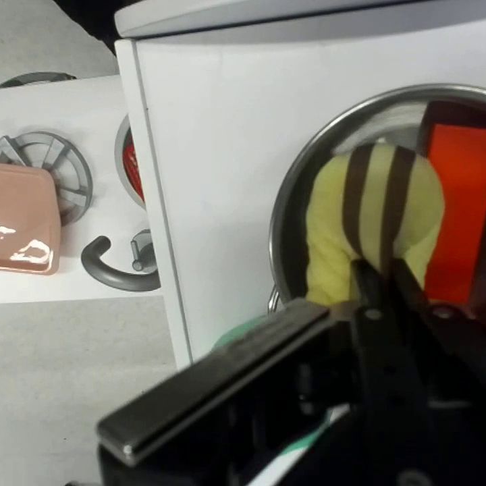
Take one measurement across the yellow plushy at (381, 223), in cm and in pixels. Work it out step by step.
Actual size ≈ 4.7 cm
Edge pixels: (306, 225), (440, 223)
Apparent size = sqrt((440 - 306)^2 + (225 - 223)^2) = 134 px
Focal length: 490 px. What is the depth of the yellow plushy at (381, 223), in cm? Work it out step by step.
Distance = focal length * actual size / apparent size = 490 * 4.7 / 134 = 17.2 cm
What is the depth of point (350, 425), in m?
0.09
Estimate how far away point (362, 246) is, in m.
0.17
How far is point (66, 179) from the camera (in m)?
0.66
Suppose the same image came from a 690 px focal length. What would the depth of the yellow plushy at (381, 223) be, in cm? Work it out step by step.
Distance = focal length * actual size / apparent size = 690 * 4.7 / 134 = 24.2 cm
